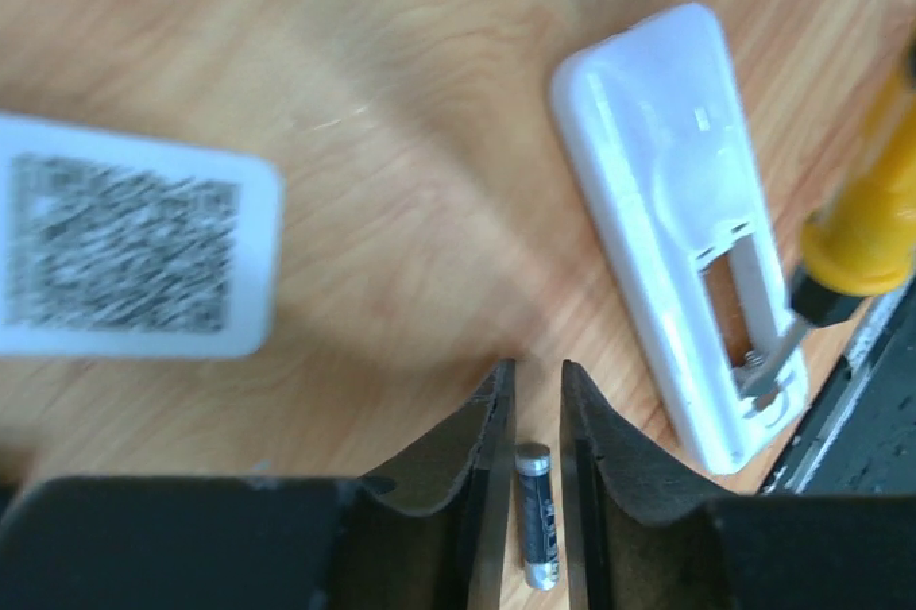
Input: Quick one: depth of the QR label located at (123, 230), in cm?
Output: Around 8.9 centimetres.
Input: left/right distance from the fingertips to the QR label located at (123, 230)
(in cm)
Output: Left 6.3 centimetres.
